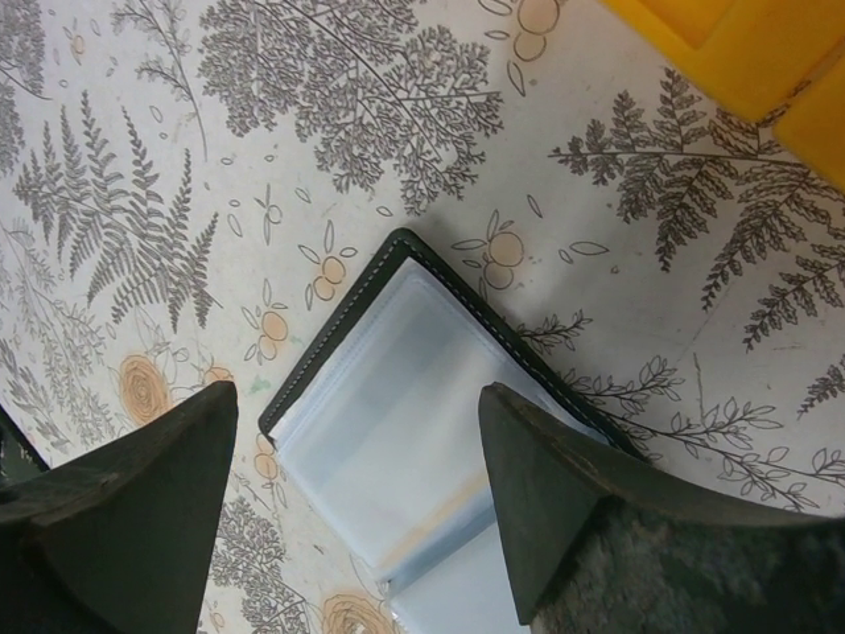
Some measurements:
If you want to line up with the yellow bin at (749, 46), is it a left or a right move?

Right.

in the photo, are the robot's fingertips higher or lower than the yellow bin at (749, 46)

Lower.

